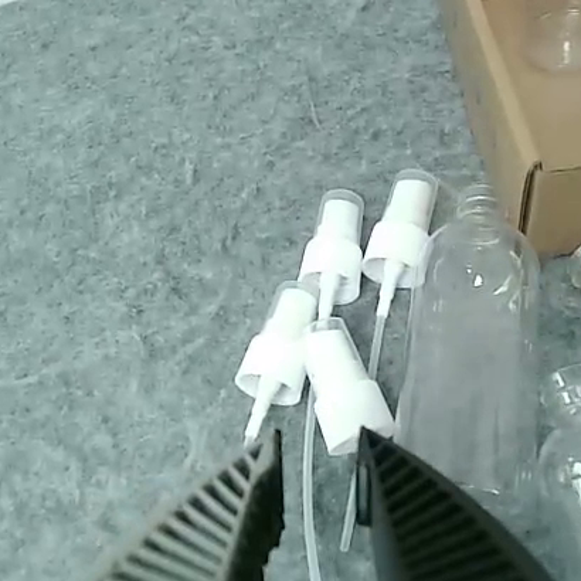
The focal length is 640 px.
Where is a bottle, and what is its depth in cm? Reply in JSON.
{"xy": [464, 410], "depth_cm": 20.5}
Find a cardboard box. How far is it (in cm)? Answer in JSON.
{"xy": [574, 131], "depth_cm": 27.0}
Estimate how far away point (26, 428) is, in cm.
24.3
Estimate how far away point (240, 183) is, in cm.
27.7
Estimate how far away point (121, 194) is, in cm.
28.5
